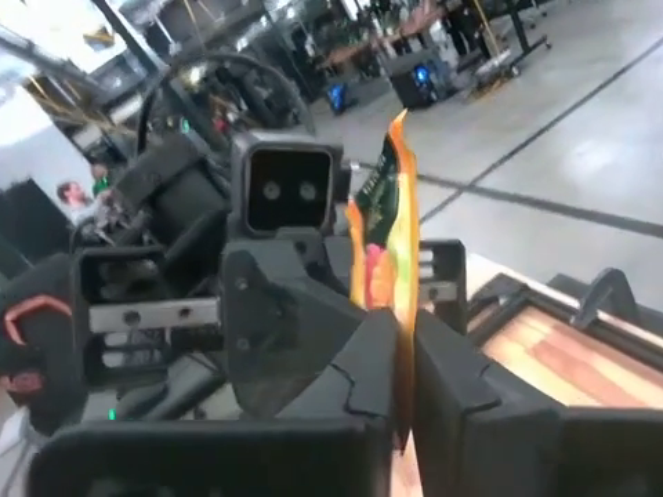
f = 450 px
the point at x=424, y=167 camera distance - 367 centimetres.
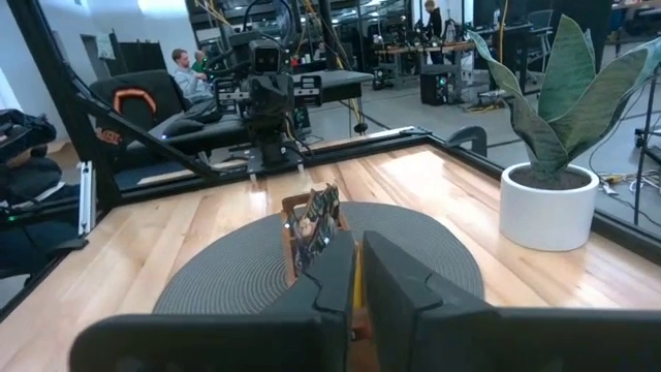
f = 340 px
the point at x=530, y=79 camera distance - 519 centimetres.
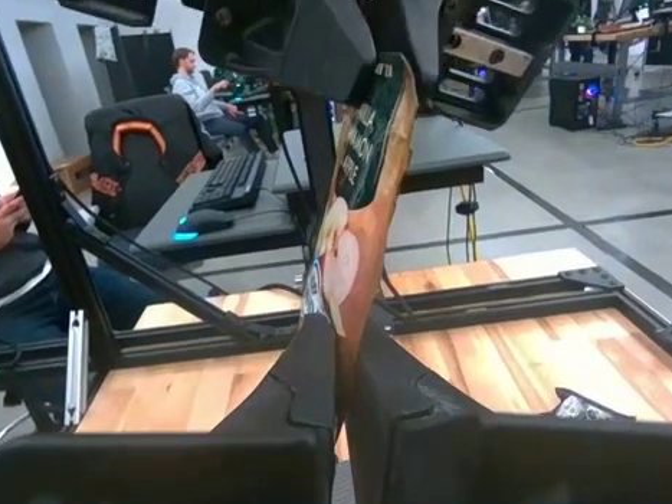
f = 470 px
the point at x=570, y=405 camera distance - 50 centimetres.
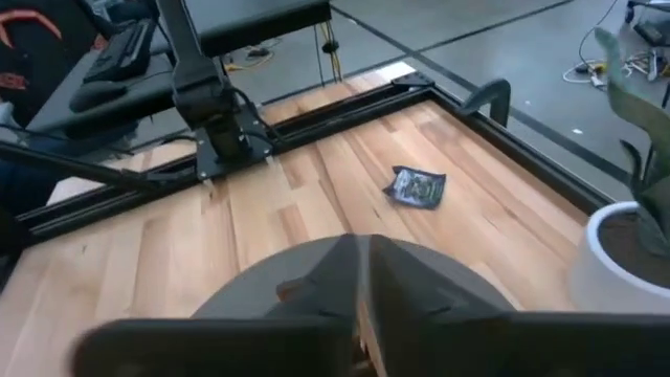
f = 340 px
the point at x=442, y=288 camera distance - 7 centimetres.
